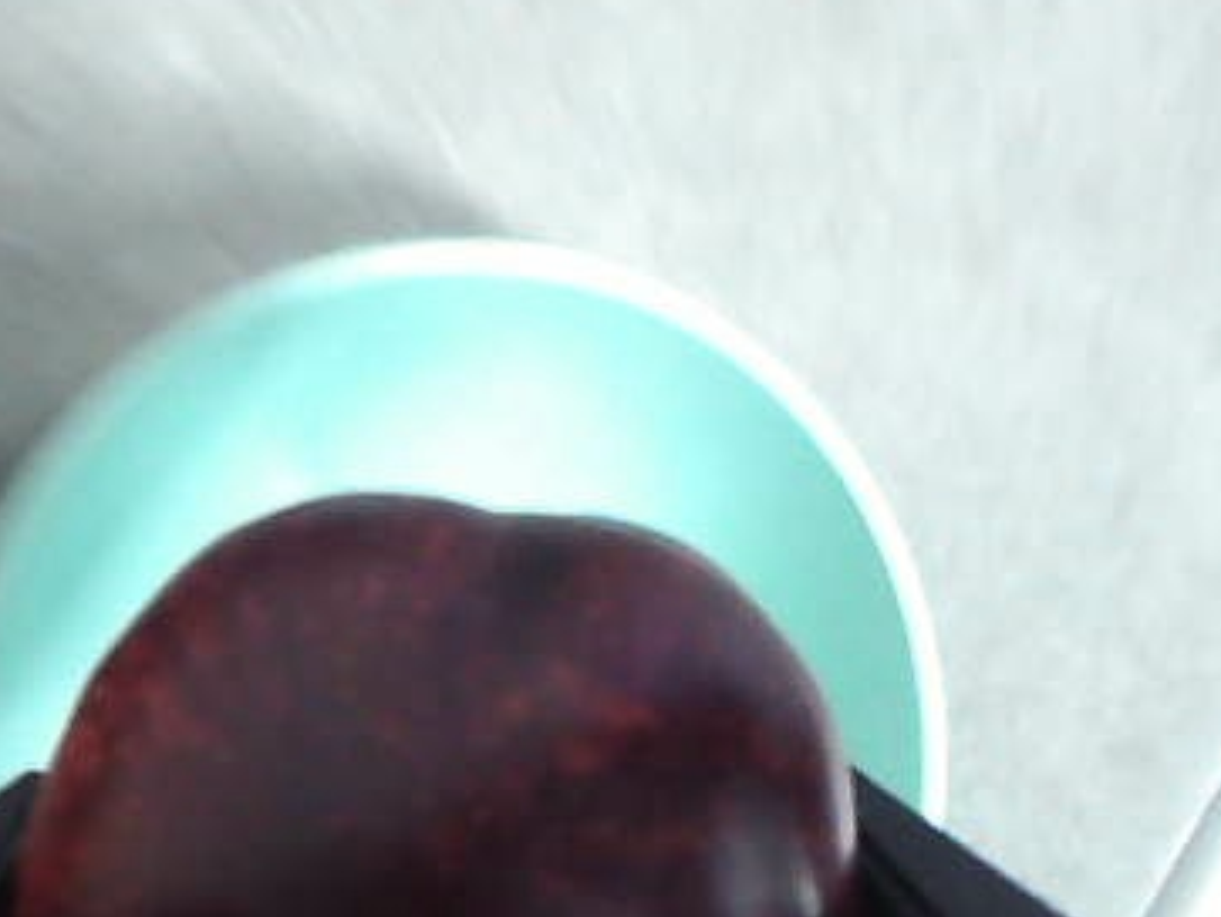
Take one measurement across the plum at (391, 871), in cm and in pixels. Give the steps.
Real size ≈ 5.4 cm
Opposite edges: (18, 871), (851, 871)
Size in pixels = 851 - 18 = 833 px
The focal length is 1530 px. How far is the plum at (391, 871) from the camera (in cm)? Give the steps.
Depth = focal length · real size / size in pixels = 1530 · 5.4 / 833 = 9.9 cm
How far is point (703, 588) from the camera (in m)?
0.107
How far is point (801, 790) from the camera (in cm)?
9.9
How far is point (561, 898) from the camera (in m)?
0.091
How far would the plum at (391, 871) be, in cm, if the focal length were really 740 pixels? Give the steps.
Depth = focal length · real size / size in pixels = 740 · 5.4 / 833 = 4.8 cm
